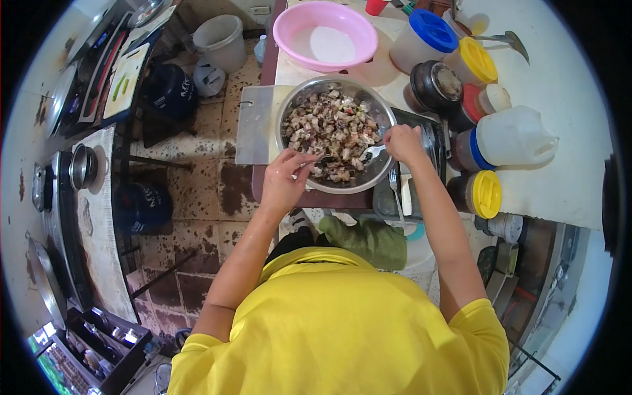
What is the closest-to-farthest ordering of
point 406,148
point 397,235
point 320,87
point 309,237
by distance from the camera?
point 406,148 → point 320,87 → point 397,235 → point 309,237

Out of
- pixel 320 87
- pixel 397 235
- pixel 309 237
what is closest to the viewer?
pixel 320 87

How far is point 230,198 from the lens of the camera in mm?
1252

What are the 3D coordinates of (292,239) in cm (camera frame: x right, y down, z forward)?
(-9.4, 19.6, 117.5)

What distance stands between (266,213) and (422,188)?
278 mm

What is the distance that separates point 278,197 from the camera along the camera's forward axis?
319 millimetres

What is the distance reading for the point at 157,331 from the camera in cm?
128.9

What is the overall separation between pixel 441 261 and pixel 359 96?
46.2cm

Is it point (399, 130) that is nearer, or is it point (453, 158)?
point (399, 130)

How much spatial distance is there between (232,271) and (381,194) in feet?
1.472

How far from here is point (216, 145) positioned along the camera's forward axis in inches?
47.01

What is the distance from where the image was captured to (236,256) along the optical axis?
320 millimetres

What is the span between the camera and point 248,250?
321mm

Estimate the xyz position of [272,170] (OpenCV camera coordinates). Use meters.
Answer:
(-0.057, -0.056, 0.318)

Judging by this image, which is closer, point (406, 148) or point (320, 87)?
point (406, 148)

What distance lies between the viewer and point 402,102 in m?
0.549

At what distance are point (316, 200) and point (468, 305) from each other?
439 mm

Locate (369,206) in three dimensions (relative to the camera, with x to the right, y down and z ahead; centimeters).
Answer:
(17.5, 0.3, 56.4)

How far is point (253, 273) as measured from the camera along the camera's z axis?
1.043 feet

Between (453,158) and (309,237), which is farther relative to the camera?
(309,237)

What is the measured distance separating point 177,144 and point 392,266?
1477mm

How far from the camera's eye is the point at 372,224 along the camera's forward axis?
25.35 inches

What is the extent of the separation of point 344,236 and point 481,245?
1842mm
